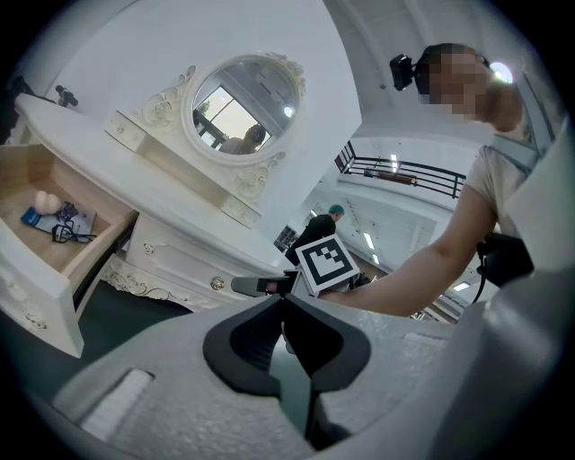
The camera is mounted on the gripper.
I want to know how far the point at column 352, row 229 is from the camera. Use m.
about 4.298 meters
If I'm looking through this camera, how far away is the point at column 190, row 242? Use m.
about 0.238 meters
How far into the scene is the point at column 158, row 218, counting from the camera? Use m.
about 0.187 meters
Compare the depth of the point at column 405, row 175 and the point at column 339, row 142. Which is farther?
the point at column 405, row 175
